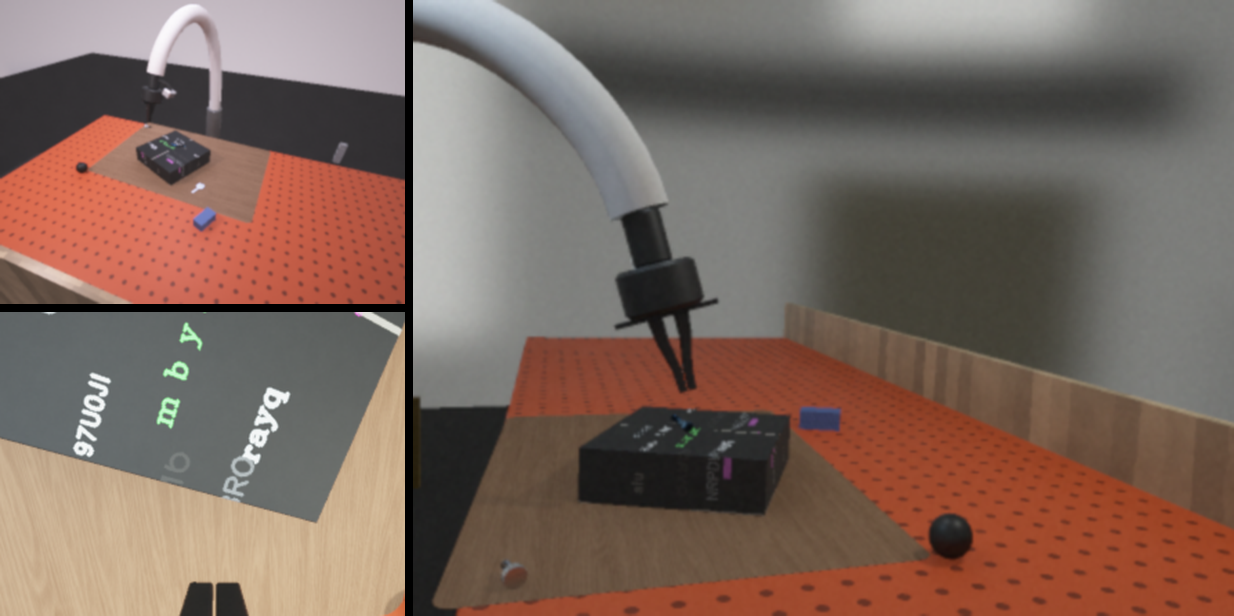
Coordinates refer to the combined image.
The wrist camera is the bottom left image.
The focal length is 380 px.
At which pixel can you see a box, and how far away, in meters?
(162, 342), 0.182 meters

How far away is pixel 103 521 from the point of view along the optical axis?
255 millimetres

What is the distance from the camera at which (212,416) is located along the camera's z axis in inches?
7.63

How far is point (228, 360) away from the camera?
0.625ft

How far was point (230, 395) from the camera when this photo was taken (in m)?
0.19

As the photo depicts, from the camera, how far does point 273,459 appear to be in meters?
0.21

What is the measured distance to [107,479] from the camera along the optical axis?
25.0cm
